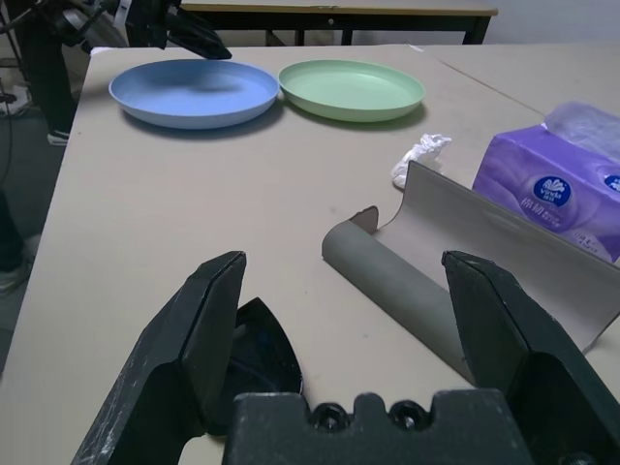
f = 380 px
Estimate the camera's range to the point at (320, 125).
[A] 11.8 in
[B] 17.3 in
B
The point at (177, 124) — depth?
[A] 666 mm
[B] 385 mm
B
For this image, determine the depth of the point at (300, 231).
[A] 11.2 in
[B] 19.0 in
A
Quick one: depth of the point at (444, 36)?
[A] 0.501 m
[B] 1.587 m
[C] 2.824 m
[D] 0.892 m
B
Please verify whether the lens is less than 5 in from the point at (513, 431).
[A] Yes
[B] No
A
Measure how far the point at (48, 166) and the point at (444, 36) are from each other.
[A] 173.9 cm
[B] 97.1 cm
A
